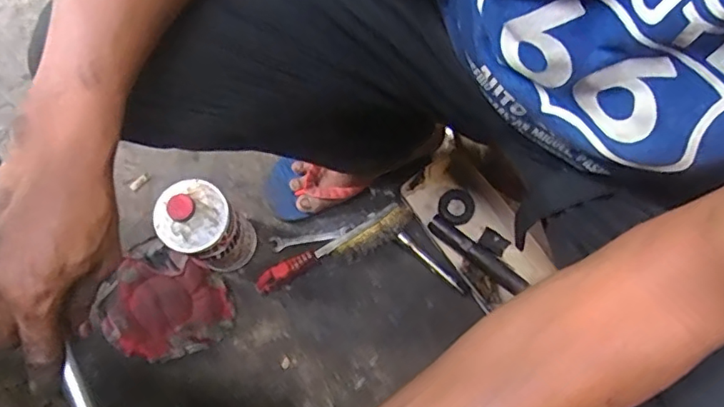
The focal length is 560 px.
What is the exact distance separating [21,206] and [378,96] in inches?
11.03

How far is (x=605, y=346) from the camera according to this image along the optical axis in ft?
1.017

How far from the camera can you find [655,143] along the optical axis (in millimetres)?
327

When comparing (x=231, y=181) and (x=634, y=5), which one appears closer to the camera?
(x=634, y=5)

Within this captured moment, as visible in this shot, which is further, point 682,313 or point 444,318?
point 444,318

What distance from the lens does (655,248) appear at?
31.5cm

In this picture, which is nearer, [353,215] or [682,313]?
[682,313]

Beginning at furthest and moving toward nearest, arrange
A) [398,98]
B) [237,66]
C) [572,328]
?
1. [398,98]
2. [237,66]
3. [572,328]

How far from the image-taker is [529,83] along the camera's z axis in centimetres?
38.4

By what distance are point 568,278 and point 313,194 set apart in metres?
0.495

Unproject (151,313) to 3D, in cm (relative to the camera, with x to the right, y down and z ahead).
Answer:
(-28.7, 15.0, 76.7)

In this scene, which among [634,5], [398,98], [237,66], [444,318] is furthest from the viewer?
[444,318]

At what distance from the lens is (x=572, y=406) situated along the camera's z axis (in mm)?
313

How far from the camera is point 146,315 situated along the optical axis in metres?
0.765

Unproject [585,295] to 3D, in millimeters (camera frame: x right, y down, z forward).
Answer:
(131, 54, 329)

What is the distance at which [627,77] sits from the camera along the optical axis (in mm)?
318

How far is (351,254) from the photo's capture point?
77.8 centimetres

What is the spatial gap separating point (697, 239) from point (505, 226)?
51.2cm

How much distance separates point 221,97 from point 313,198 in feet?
1.215

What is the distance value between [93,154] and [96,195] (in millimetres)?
25

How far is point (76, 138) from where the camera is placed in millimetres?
338

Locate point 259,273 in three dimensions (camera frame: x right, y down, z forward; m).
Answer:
(-0.146, 0.100, 0.802)

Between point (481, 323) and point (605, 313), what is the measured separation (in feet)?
0.256
